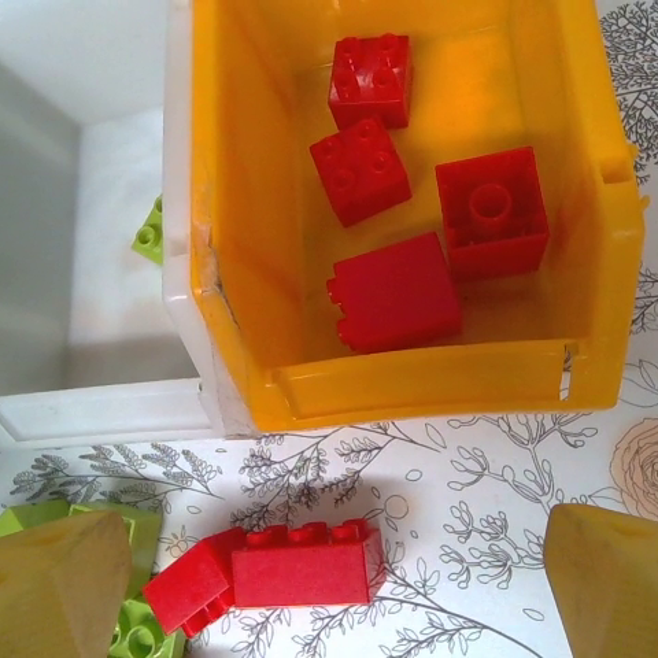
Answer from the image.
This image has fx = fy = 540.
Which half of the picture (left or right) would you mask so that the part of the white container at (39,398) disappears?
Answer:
Left
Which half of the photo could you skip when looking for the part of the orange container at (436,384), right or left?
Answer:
Left
